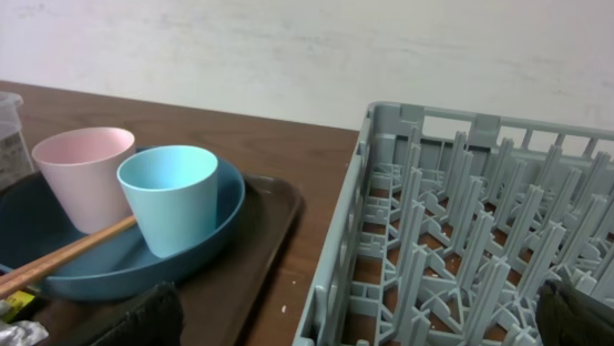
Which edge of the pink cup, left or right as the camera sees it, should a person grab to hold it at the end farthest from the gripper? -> left
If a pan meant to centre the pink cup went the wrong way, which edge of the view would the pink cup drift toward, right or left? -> left
